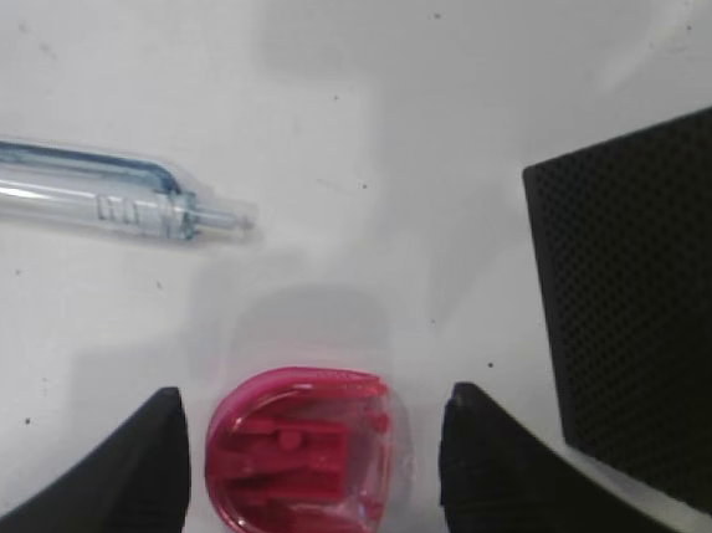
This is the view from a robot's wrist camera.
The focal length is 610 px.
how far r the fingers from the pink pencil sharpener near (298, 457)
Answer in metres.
The distance from the fingertips to the pink pencil sharpener near (298, 457) is 0.016 metres.
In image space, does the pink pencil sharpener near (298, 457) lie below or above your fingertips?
In the image, the pink pencil sharpener near (298, 457) is below the fingertips.
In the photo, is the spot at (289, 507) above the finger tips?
No.
